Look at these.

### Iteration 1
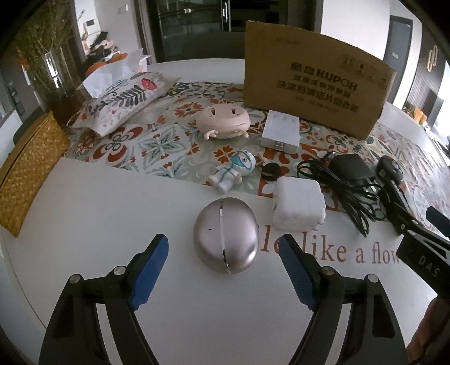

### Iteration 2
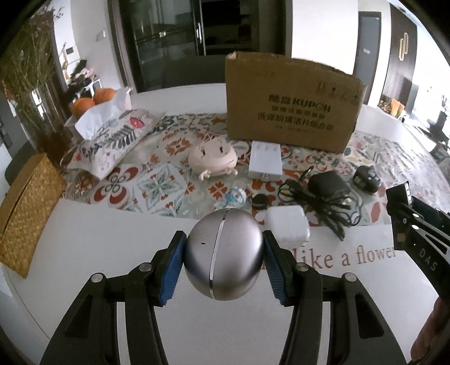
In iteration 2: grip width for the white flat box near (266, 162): 5.0 centimeters
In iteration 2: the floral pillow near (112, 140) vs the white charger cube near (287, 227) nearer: the white charger cube
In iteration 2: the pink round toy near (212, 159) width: 6.9 centimeters
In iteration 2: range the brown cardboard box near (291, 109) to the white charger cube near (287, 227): 18.7 centimeters
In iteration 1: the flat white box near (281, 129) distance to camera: 20.9 centimeters
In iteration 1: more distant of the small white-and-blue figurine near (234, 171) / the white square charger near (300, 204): the small white-and-blue figurine
